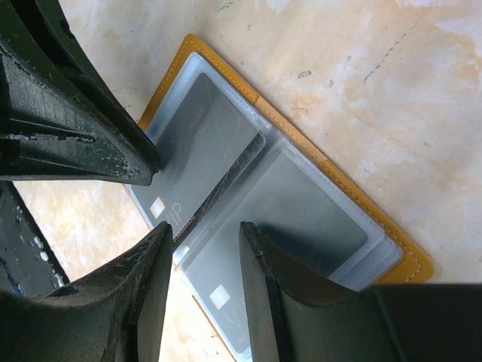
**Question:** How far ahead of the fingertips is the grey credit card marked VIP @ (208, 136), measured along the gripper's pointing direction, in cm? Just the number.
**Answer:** 4.7

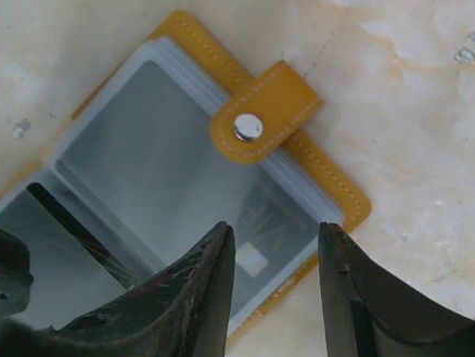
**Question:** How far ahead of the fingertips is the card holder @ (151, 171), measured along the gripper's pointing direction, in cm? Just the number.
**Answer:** 3.3

